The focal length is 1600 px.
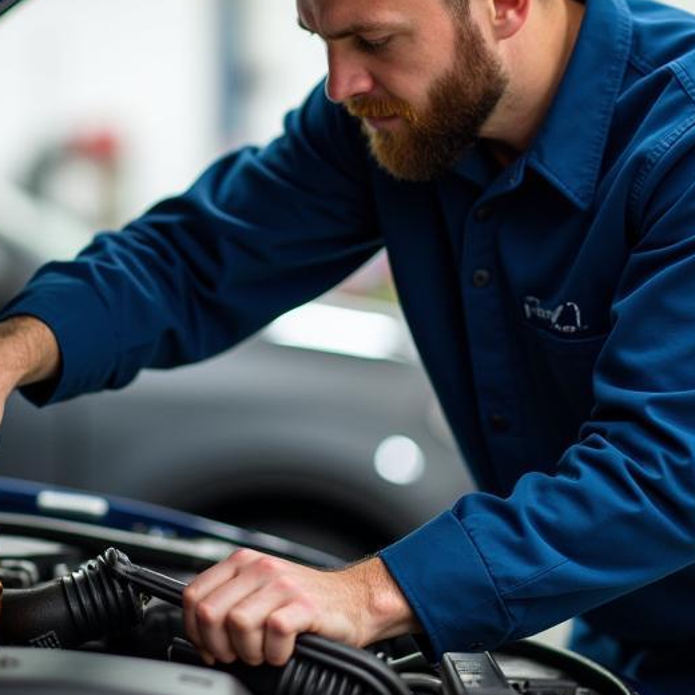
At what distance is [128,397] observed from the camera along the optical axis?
3509 millimetres

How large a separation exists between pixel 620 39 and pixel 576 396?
391 mm

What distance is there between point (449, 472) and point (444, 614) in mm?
2171

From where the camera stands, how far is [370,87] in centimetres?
169

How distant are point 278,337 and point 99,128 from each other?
346 inches

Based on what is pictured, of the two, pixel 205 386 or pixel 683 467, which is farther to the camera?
pixel 205 386

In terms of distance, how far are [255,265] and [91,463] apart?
157cm

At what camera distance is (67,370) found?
5.99ft

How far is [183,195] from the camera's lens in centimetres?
202

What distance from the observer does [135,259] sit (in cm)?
196

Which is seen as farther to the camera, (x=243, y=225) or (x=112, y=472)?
(x=112, y=472)

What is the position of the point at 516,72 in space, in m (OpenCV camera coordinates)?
(0.18, -0.30, 1.74)

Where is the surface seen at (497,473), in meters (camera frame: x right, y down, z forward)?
(0.17, 0.14, 1.87)

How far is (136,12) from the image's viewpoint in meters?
12.5

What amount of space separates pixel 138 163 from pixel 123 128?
1.01 ft

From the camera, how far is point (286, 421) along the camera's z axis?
11.7 feet

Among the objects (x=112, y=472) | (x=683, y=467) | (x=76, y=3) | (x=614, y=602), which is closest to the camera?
(x=683, y=467)

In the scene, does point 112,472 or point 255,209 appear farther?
point 112,472

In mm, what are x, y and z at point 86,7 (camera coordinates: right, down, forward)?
(-2067, -2694, 12420)

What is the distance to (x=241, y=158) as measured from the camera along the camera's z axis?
205cm

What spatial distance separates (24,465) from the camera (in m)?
3.41

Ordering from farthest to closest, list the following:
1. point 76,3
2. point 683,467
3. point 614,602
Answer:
point 76,3 > point 614,602 > point 683,467

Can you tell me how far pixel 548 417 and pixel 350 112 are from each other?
1.34 ft
